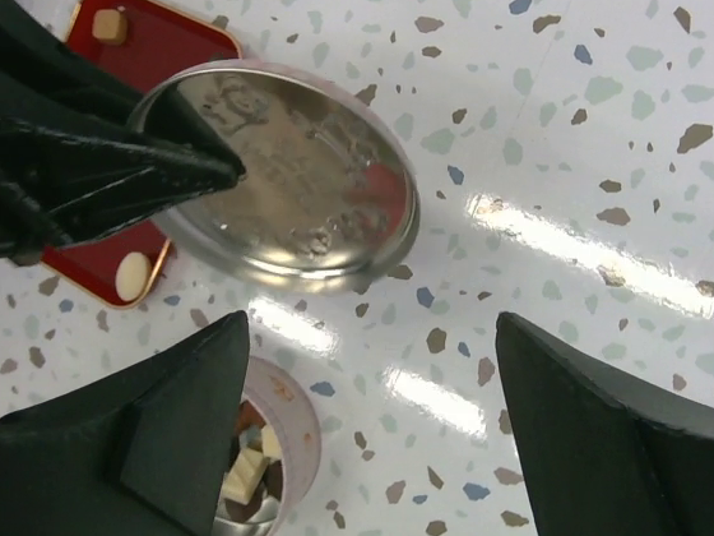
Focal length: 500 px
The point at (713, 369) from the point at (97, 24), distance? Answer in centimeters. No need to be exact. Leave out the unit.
54

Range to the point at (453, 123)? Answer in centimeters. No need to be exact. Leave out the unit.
36

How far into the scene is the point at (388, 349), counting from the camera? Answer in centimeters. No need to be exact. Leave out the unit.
38

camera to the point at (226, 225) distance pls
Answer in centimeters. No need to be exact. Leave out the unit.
27

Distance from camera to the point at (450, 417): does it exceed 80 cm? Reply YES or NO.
NO

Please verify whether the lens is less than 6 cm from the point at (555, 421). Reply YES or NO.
NO

